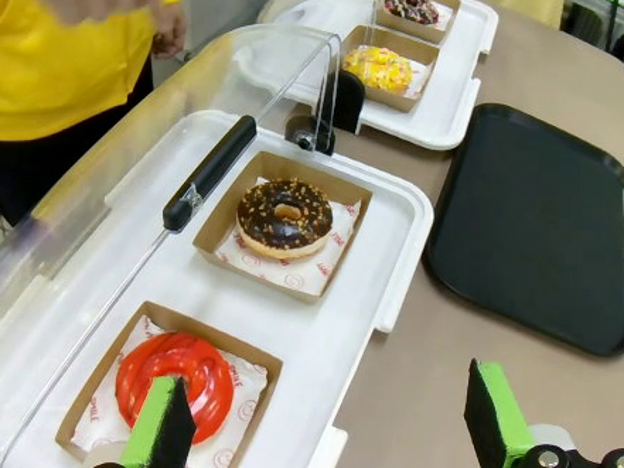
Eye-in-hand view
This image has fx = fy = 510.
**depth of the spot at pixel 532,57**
813 millimeters.

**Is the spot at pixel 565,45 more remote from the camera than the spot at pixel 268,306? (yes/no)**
Yes

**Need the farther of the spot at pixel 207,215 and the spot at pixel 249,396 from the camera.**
The farther one is the spot at pixel 207,215.

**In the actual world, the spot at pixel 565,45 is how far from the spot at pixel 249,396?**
That's roughly 871 millimeters.

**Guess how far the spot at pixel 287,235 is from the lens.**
480 millimeters, roughly.

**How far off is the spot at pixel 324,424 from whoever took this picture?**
I'd say 391 millimeters.

